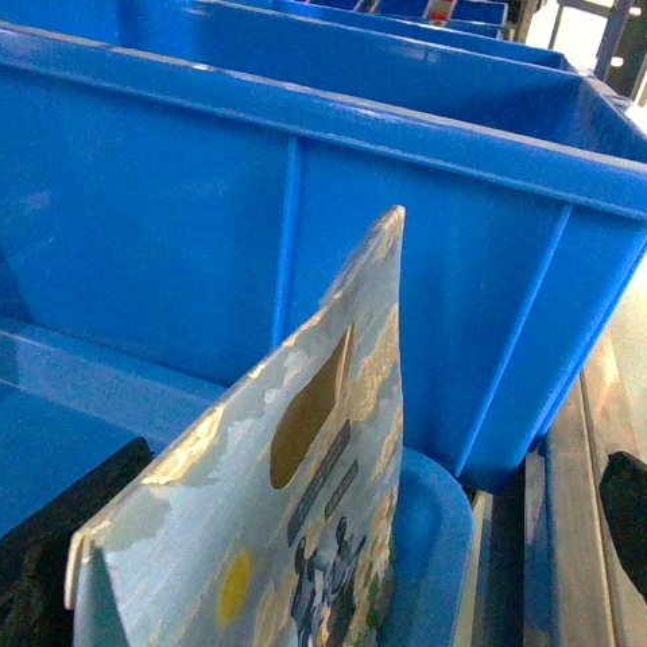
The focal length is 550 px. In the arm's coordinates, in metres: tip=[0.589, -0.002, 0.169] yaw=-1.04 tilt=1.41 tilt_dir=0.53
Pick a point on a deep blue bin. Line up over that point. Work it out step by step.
Deep blue bin: at (103, 148)
Spot straight below the gripper: (351, 637)
Gap right in the picture ≈ -0.106 m
Gap up in the picture ≈ 0.154 m
Picture right, in the arm's axes = (cos(yaw), sin(yaw)) = (cos(-1.04), sin(-1.04)) = (0.506, -0.862)
Picture up, in the arm's axes = (-sin(yaw), cos(yaw)) = (0.862, 0.506)
Move = gap right × picture right + gap up × picture up = -0.106 × (0.506, -0.862) + 0.154 × (0.862, 0.506) = (0.079, 0.169) m
New position = tip + move = (0.589, -0.002) + (0.079, 0.169) = (0.668, 0.167) m
Length of the move = √(0.079² + 0.169²) = 0.187 m
Lined up before the move (within 0.02 m)? 0.187 ≥ 0.02, so no
